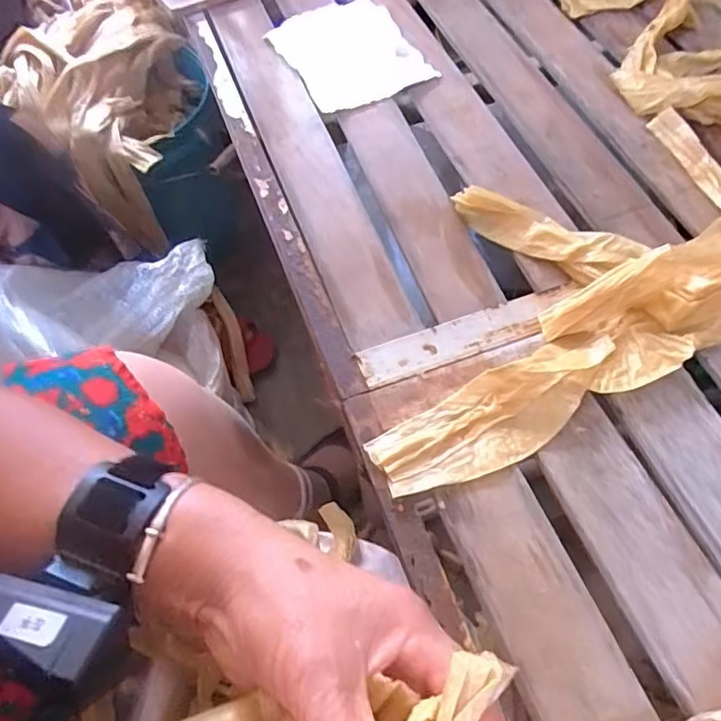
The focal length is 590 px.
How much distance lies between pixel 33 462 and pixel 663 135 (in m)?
0.56

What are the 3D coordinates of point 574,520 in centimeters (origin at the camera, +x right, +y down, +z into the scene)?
(13.4, 10.0, 36.4)

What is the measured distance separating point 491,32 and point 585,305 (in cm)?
35.4

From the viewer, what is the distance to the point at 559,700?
0.31 m

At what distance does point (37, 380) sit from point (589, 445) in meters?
0.34

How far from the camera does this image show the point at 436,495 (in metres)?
0.37

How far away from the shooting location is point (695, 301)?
0.40 meters

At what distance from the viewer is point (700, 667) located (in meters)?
0.31

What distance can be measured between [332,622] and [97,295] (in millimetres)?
469

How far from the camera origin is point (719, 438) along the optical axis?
0.38 m

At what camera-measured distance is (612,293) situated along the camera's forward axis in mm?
418

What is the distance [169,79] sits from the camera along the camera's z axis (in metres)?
0.79

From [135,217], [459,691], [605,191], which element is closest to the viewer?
[459,691]

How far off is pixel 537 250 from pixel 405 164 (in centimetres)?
14.6

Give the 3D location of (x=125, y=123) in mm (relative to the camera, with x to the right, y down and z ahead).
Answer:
(-284, -287, 721)

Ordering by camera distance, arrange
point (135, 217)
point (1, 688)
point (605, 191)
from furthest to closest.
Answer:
point (135, 217) > point (605, 191) > point (1, 688)

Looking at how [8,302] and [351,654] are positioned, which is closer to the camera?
[351,654]

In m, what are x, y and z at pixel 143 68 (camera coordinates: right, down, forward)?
(-0.278, -0.375, 0.763)

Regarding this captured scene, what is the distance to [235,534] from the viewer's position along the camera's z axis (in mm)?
246

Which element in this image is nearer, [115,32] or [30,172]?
[30,172]

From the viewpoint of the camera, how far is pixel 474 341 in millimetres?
435

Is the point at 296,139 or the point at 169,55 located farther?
the point at 169,55
